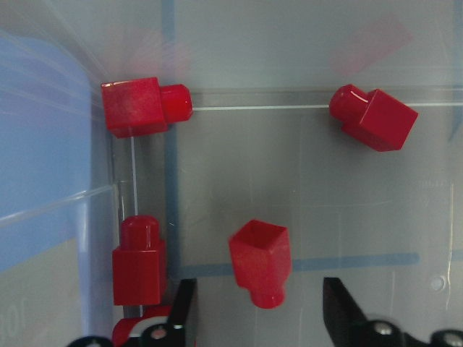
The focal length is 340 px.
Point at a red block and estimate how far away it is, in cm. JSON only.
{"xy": [260, 264], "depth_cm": 21.8}
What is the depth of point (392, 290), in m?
0.280
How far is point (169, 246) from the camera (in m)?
0.259
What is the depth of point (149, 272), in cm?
22.1
